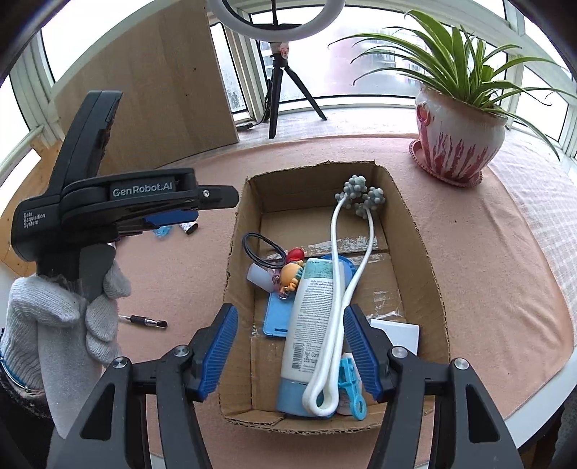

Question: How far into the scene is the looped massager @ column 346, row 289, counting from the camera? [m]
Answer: It's about 0.187 metres away.

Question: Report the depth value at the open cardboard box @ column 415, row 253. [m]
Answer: About 0.181 metres.

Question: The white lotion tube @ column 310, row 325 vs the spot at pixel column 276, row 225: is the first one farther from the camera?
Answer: no

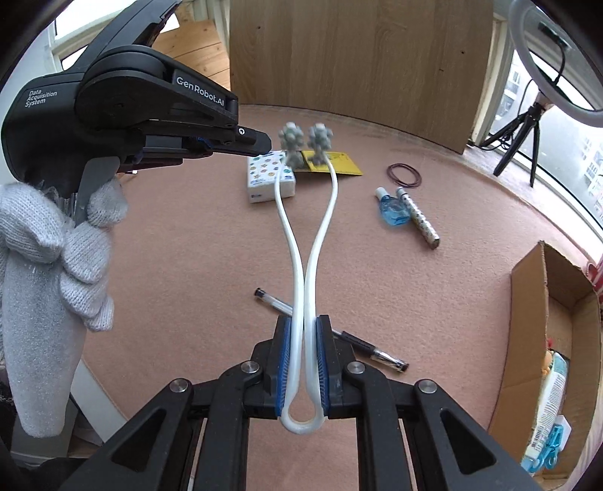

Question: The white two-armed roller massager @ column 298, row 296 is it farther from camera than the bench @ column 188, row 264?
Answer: no

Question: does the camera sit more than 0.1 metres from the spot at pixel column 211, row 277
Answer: yes

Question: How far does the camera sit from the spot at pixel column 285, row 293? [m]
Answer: Looks like 0.207 metres.

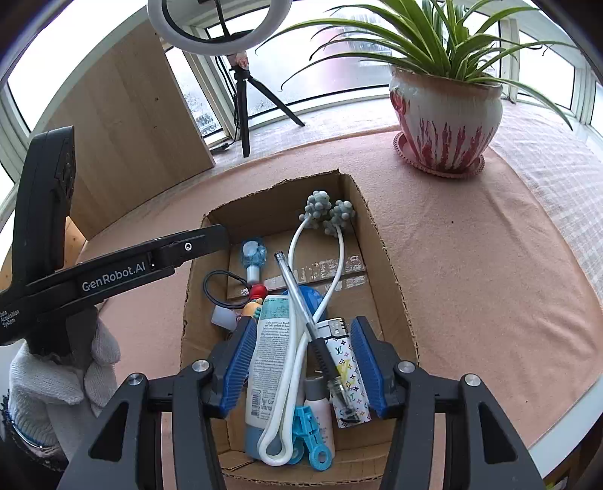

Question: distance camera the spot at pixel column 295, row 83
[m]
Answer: The camera is 0.446 metres from the spot at pixel column 295, row 83.

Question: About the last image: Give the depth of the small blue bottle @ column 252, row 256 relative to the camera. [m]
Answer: 0.248 metres or so.

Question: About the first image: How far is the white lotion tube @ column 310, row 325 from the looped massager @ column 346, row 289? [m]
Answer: Around 0.044 metres, point to point.

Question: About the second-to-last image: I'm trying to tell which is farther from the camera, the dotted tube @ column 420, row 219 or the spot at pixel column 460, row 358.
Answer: Looks like the dotted tube @ column 420, row 219.

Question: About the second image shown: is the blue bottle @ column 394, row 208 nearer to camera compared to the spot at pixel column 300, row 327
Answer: no

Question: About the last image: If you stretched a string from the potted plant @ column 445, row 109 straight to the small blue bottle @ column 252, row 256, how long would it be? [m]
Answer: I'd say 0.271 metres.

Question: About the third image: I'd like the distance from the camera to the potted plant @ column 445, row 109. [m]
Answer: I'd estimate 0.174 metres.

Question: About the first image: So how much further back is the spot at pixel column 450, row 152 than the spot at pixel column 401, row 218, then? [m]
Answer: 0.031 metres, approximately.

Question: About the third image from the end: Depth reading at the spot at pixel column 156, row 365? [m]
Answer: 0.063 metres or so.

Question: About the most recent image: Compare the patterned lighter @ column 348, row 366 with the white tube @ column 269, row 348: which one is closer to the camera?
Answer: That would be the patterned lighter.

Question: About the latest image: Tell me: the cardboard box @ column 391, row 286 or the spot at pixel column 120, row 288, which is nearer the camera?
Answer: The spot at pixel column 120, row 288 is closer.

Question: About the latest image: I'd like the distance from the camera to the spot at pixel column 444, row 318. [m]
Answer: Looks like 0.181 metres.

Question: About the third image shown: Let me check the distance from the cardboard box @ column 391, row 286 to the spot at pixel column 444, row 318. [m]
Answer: About 0.079 metres apart.

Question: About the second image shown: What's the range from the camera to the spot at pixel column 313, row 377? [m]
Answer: 0.096 metres from the camera.

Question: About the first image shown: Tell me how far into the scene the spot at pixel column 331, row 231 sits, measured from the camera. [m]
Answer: Approximately 0.213 metres.

